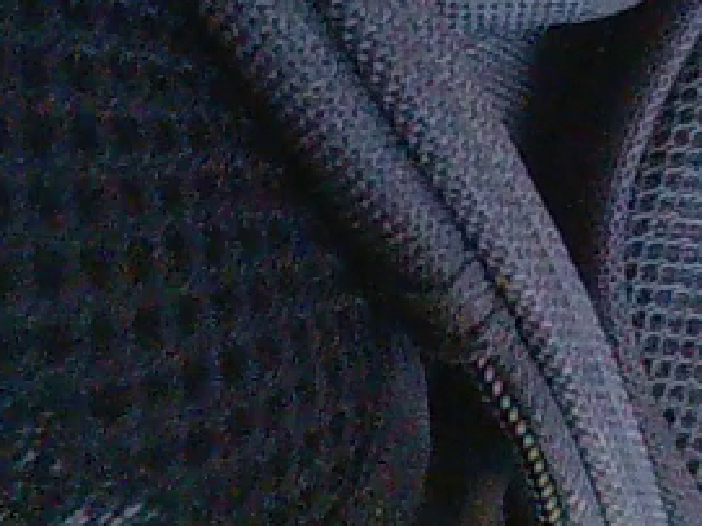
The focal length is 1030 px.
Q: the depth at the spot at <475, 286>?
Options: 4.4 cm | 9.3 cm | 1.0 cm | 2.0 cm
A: 9.3 cm
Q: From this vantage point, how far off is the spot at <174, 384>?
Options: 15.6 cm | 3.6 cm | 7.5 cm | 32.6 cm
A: 7.5 cm
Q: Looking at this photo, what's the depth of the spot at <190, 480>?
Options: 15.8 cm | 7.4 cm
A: 7.4 cm
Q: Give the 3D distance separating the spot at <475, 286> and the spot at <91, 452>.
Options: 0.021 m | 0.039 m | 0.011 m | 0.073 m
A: 0.039 m
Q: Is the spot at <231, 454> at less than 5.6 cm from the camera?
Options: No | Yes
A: No
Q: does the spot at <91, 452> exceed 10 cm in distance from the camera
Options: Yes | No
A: No
